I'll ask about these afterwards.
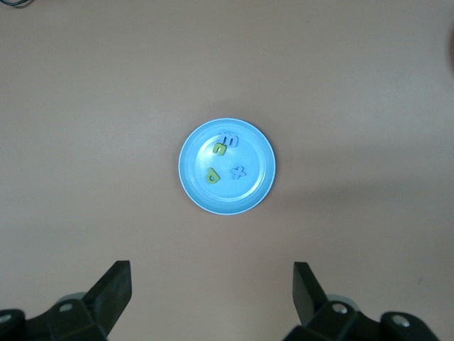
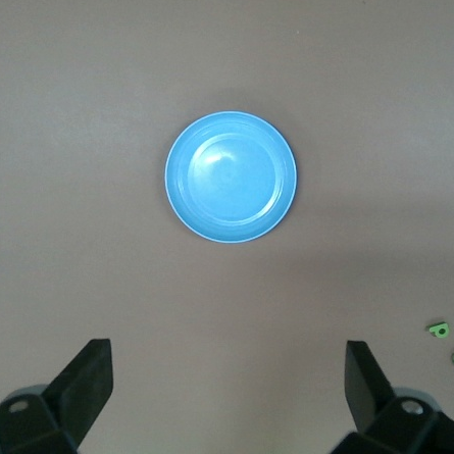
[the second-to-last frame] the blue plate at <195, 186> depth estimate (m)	0.590
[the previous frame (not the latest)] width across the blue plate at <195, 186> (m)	0.201
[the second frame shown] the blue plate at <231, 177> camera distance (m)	0.621
